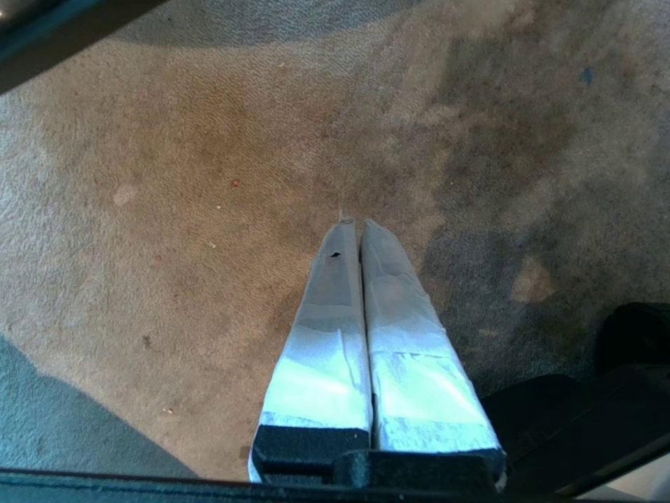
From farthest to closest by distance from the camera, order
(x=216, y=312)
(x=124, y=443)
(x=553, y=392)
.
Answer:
1. (x=124, y=443)
2. (x=216, y=312)
3. (x=553, y=392)

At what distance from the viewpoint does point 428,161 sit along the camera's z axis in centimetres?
46.3

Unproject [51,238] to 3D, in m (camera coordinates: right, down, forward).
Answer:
(-0.309, -0.014, 0.476)

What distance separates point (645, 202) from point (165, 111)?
1.636 feet

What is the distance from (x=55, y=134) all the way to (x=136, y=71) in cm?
10.9

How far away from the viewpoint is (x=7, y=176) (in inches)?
18.12

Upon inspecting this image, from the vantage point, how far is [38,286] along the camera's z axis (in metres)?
0.489

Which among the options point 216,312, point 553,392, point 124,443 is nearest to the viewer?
point 553,392

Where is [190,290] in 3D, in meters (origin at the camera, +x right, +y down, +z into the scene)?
(-0.161, 0.044, 0.491)

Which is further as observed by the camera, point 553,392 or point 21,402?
point 21,402

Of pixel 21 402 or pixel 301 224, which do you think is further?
pixel 21 402

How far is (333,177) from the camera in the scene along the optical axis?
1.526ft

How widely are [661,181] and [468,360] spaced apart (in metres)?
0.269

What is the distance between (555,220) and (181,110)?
1.313 ft

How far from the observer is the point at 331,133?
0.455 metres

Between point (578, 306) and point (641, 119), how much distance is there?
0.198m

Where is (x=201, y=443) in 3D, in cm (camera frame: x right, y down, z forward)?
(-16.4, 23.5, 53.7)

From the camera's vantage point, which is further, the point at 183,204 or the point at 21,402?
the point at 21,402

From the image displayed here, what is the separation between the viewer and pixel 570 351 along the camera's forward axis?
1.690 ft

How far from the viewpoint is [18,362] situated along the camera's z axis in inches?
20.15

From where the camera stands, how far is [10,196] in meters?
0.465

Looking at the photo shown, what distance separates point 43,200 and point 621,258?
2.030 feet

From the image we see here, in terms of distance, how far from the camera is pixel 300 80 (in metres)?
0.443
